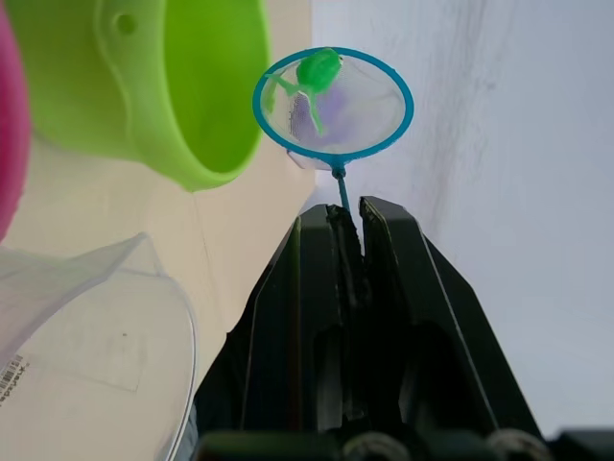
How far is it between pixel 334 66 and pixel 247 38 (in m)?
0.06

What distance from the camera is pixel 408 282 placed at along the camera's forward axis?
6.1 cm

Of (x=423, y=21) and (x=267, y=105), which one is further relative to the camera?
(x=423, y=21)

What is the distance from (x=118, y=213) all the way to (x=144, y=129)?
12.6 centimetres

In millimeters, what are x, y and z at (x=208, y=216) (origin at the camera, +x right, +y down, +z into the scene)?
(-99, -11, 377)

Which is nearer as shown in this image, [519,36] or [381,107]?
[381,107]

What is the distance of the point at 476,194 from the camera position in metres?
0.71

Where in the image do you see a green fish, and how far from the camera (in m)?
(318,70), 0.172 m

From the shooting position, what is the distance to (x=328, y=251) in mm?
69

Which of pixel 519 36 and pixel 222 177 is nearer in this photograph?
pixel 222 177

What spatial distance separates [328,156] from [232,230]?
0.29m

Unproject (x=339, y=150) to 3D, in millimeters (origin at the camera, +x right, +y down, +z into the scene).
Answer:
(14, -33, 162)

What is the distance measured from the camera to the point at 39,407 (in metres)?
0.21

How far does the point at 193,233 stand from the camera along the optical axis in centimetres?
35.3

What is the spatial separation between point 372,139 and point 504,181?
2.021ft

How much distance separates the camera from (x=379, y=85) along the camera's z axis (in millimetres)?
179

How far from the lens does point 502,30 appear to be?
0.57 metres

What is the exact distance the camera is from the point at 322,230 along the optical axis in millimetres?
75
